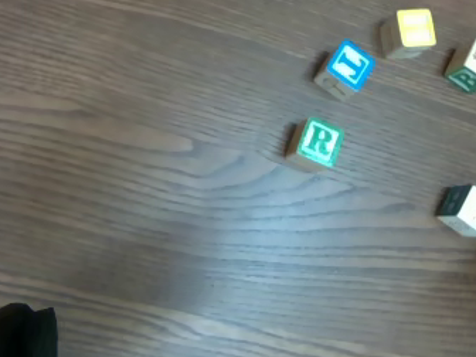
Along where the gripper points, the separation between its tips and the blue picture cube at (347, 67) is 10.7 inches.
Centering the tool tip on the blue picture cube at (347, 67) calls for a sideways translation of 2.6 inches right.
